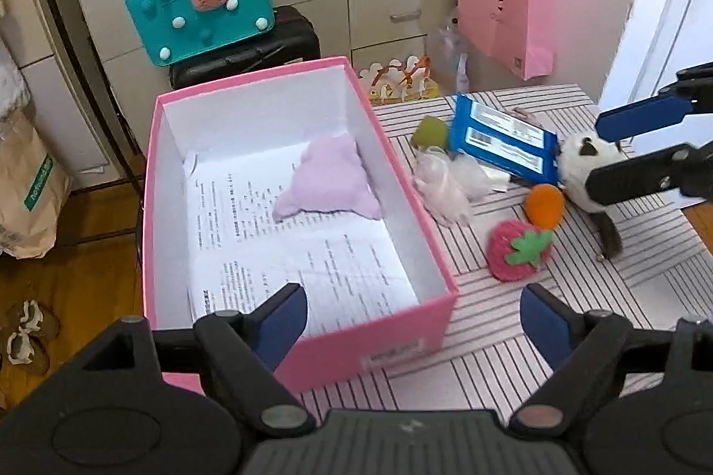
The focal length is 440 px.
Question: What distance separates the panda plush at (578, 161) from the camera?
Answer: Roughly 434 mm.

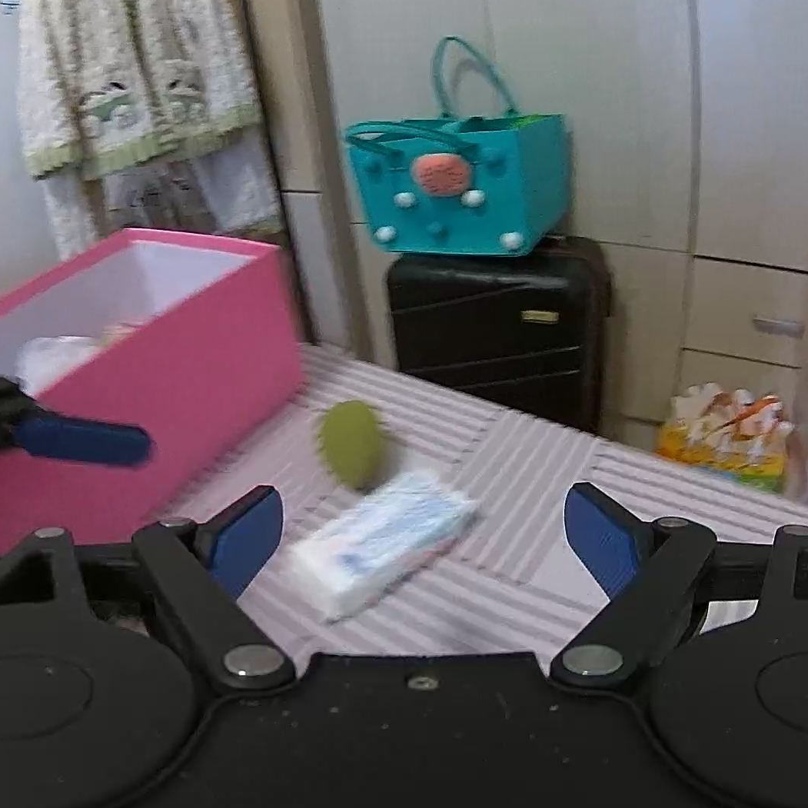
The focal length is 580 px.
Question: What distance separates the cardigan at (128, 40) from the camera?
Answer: Roughly 959 mm.

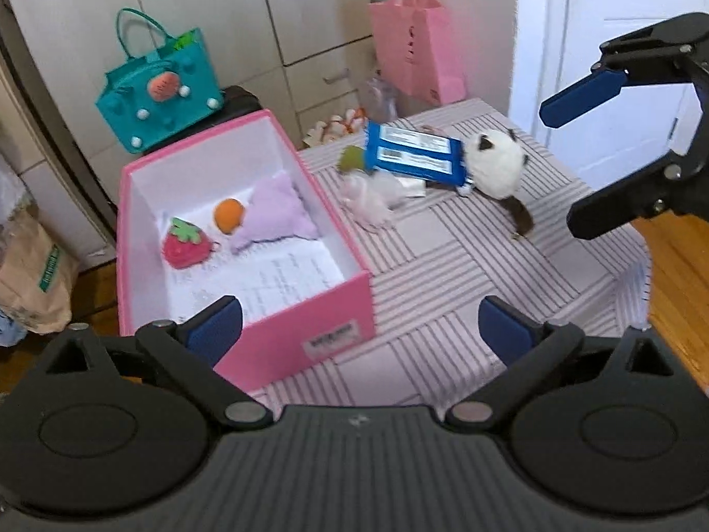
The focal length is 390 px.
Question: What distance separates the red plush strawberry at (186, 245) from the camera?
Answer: Roughly 419 mm.

